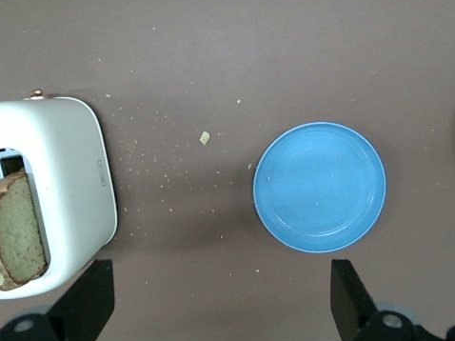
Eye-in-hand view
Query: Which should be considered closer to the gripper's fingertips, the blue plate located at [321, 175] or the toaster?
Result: the toaster
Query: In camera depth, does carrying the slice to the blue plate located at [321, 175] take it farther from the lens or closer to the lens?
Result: farther
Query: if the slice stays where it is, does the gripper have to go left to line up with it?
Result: yes
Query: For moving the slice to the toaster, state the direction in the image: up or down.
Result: up
